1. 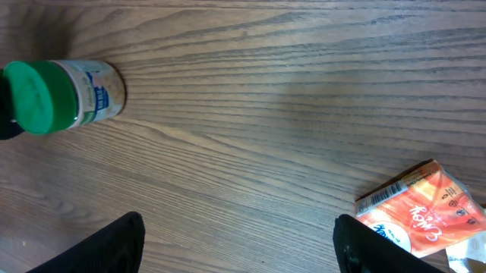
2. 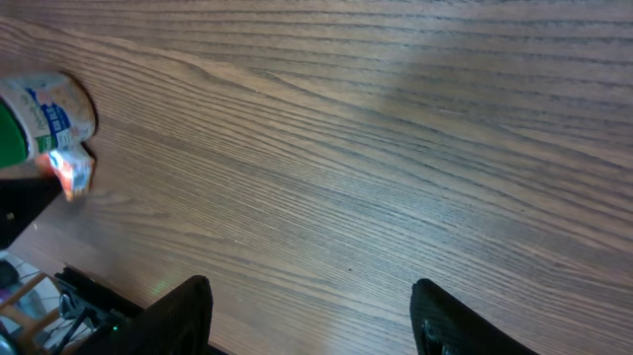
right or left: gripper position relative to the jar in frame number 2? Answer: right
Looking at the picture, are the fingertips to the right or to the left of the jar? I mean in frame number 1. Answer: right
